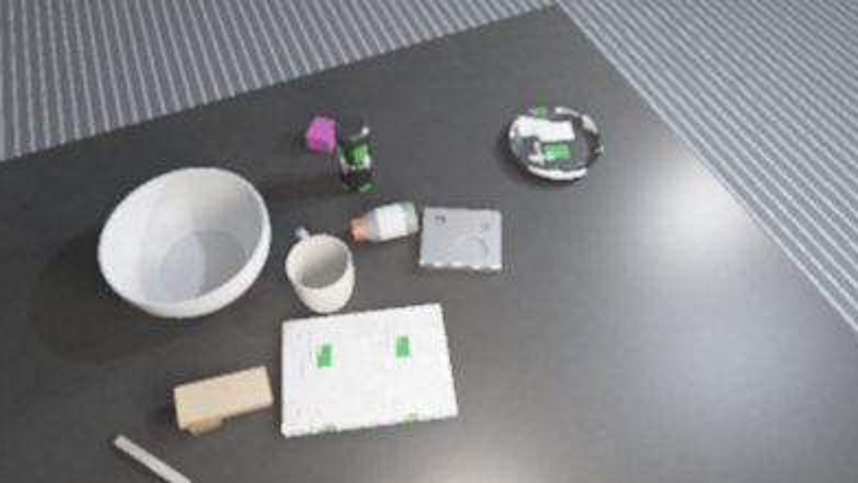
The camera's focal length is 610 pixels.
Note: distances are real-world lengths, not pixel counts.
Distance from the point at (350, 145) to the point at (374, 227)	13 cm
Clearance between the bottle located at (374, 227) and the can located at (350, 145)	6 cm
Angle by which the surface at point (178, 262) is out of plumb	90°
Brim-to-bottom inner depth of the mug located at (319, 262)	8 cm
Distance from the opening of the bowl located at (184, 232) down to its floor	9 cm
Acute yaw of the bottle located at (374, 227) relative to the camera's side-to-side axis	16°
